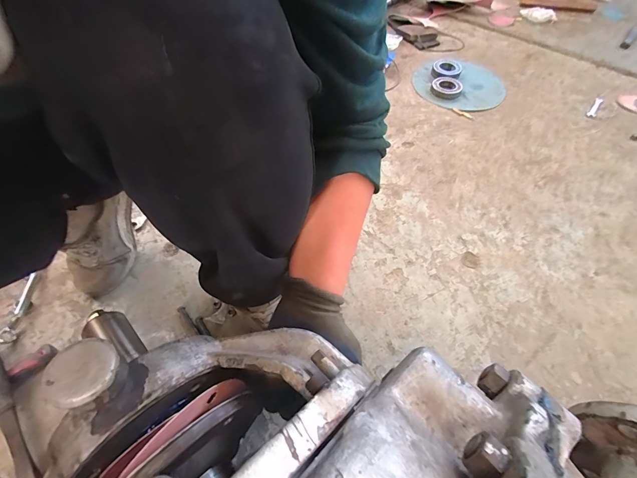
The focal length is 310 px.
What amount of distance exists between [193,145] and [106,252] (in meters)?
0.56

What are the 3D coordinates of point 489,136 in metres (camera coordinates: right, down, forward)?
(0.484, -0.290, 0.891)

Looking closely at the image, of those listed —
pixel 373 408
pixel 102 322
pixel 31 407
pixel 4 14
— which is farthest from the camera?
pixel 31 407

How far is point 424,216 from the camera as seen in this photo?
741 millimetres

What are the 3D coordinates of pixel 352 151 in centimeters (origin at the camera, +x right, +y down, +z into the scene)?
(3.6, -9.3, 33.3)

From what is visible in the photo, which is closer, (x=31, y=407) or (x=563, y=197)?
(x=31, y=407)

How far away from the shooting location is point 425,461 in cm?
18.3

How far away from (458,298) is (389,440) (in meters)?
0.51

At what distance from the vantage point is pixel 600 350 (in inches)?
23.37

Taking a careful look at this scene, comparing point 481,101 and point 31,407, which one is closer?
point 31,407

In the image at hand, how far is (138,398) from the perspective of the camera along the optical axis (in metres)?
0.24

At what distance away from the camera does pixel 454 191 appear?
793 millimetres

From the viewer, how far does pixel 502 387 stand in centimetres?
25.8

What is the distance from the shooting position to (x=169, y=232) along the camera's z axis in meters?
0.29

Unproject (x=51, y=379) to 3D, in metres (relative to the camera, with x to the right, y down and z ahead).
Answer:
(-0.169, 0.089, 0.200)

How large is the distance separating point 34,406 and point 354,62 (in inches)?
27.69

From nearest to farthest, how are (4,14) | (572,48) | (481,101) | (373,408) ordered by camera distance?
(4,14)
(373,408)
(481,101)
(572,48)

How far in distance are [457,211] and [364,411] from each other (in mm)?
665

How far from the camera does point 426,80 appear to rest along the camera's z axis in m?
1.05

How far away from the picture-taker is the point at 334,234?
0.35 m

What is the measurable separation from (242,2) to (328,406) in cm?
21.9

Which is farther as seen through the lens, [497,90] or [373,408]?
[497,90]

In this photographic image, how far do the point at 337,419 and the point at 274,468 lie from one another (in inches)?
1.84
